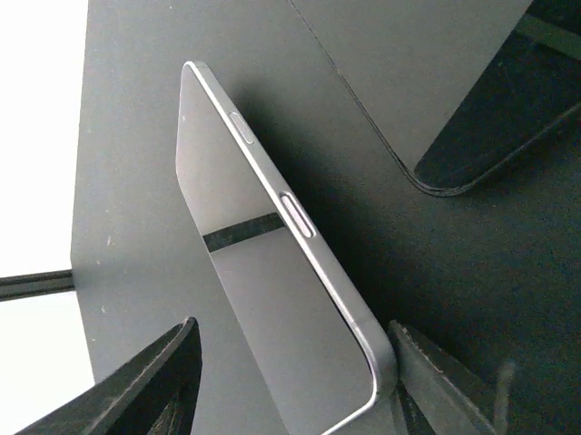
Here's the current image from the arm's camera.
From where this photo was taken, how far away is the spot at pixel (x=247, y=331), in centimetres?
~15.1cm
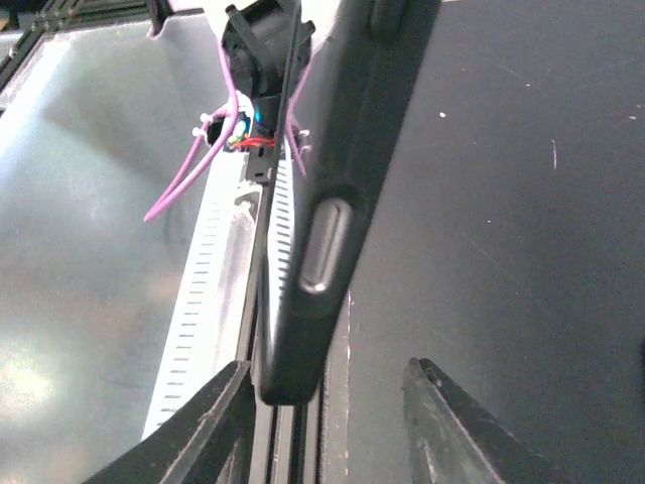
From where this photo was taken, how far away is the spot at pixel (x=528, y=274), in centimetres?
~35.3cm
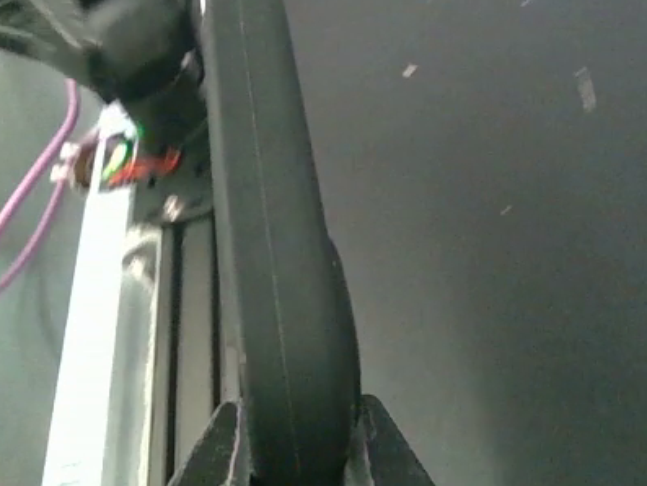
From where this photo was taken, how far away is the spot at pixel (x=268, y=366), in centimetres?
~6.5cm
